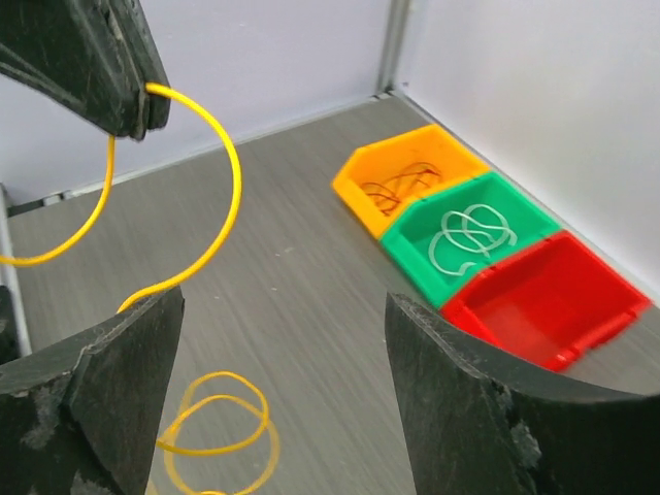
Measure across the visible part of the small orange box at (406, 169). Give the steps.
True span ≈ 18.6 cm
Edges: (348, 205), (456, 139)
Span in pixels = √((456 − 348)² + (205 − 139)²) = 127 px
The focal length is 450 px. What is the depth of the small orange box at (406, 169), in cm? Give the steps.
Distance from the camera = focal length × true span ÷ span in pixels = 450 × 18.6 ÷ 127 = 65.9 cm
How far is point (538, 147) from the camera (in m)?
0.667
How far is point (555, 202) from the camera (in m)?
0.676
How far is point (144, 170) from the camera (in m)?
0.716
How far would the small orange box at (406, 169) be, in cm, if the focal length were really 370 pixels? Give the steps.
Distance from the camera = focal length × true span ÷ span in pixels = 370 × 18.6 ÷ 127 = 54.2 cm
